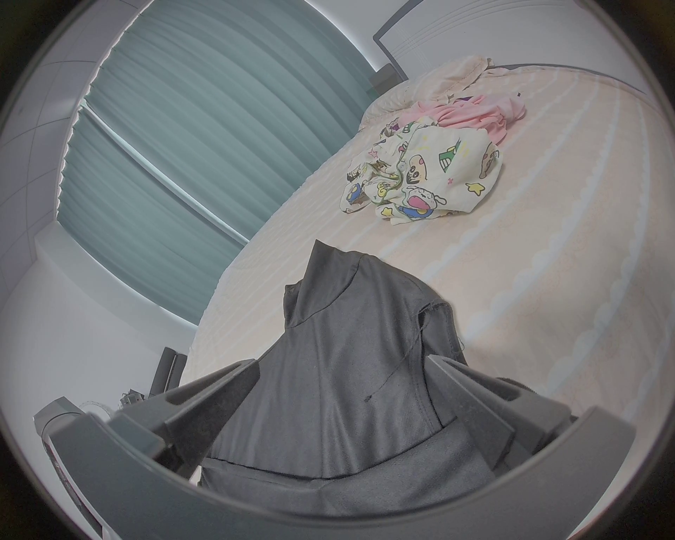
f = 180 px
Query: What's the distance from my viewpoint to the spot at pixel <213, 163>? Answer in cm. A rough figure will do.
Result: The spot at pixel <213, 163> sits about 115 cm away.
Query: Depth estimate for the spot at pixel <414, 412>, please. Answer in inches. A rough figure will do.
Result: Looks like 5 in.
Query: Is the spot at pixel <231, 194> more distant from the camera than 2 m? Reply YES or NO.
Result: NO
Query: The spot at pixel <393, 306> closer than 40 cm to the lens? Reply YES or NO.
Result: YES
